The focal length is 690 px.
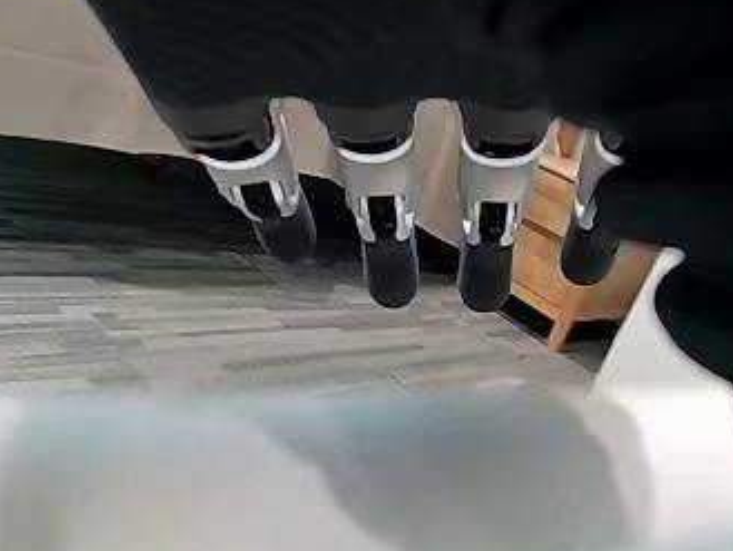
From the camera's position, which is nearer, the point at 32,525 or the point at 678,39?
the point at 678,39

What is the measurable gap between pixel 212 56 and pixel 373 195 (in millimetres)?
81

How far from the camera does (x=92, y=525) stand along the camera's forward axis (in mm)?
191

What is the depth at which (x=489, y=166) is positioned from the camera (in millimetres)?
147

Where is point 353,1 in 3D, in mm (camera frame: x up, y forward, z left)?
(28, 77, 1)

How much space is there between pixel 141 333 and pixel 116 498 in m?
0.826

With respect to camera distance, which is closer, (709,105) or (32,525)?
(709,105)

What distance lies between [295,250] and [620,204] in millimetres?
118

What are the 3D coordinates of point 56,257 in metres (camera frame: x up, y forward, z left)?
(0.020, 1.130, 0.459)

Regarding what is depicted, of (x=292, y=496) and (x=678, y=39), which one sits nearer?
(x=678, y=39)

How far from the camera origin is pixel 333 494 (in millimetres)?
211

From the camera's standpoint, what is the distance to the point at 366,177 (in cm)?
16.1

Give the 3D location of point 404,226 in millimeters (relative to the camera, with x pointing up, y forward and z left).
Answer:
(12, 178, -10)

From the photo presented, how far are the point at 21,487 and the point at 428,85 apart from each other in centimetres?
17.0

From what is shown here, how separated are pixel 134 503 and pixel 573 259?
0.138 meters

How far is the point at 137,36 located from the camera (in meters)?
0.091

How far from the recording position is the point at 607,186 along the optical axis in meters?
0.071

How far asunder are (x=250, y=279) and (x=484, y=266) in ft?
3.531

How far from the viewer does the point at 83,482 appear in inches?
8.00

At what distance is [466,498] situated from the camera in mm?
221

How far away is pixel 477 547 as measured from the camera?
203mm
